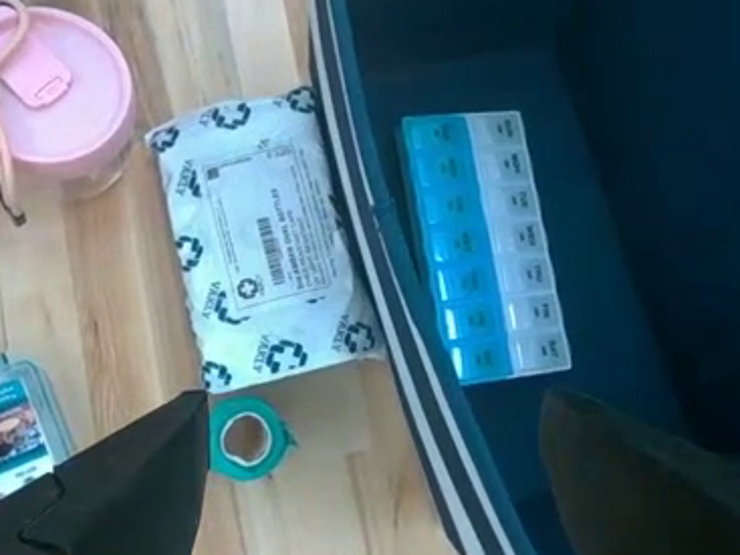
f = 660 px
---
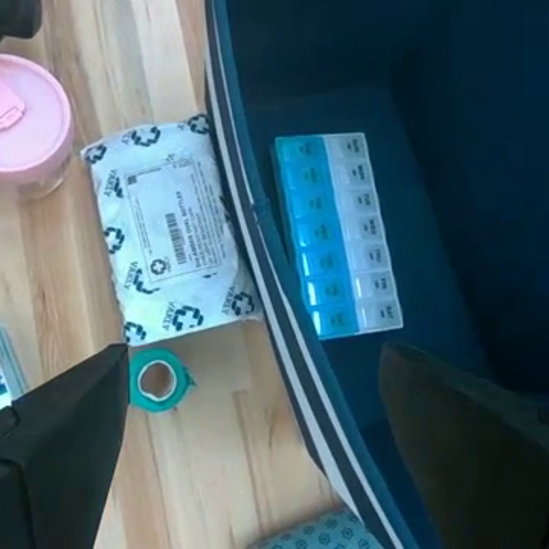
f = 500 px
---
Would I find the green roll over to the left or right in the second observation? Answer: Left.
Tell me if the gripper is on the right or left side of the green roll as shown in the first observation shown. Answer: Right.
